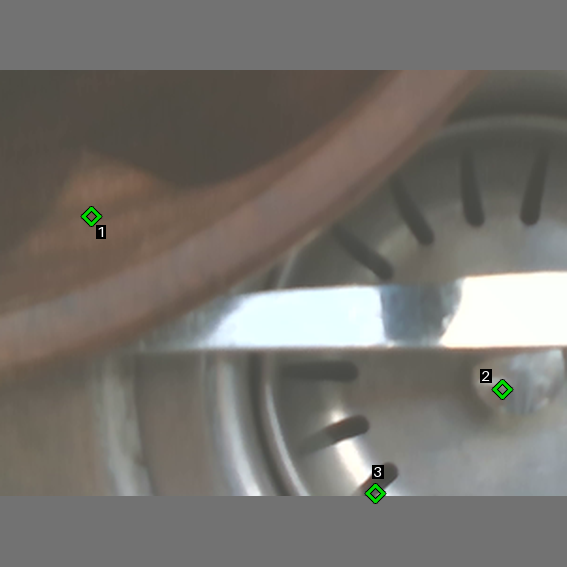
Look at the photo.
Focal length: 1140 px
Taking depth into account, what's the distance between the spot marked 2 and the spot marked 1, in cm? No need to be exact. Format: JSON {"result_cm": 8}
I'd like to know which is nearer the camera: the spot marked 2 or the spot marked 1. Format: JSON {"result": "spot marked 1"}
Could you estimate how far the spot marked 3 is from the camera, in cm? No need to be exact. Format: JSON {"result_cm": 18}
